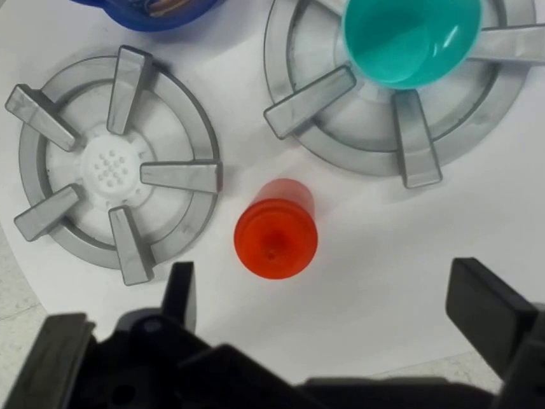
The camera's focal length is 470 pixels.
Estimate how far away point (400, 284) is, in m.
0.28
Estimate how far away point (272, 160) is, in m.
0.28
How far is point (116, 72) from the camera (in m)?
0.26
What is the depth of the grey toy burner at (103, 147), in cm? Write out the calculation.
True size ≈ 13.7 cm
Endpoints: (75, 64), (149, 279)
Size in pixels = √((149 − 75)² + (279 − 64)²) = 227 px
Distance from the camera = focal length × true size / size in pixels = 470 × 13.7 / 227 = 28.4 cm
